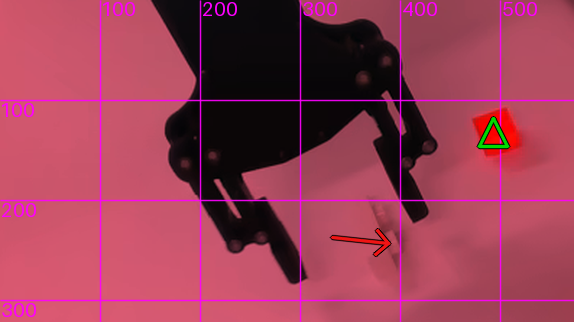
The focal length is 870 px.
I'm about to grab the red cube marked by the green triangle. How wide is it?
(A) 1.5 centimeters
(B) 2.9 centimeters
A

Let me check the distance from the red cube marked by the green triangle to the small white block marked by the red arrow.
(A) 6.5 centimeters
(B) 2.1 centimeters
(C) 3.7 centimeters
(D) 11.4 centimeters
A

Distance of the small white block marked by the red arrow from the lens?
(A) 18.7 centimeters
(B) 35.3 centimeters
B

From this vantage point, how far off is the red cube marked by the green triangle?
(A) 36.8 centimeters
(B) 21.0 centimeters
A

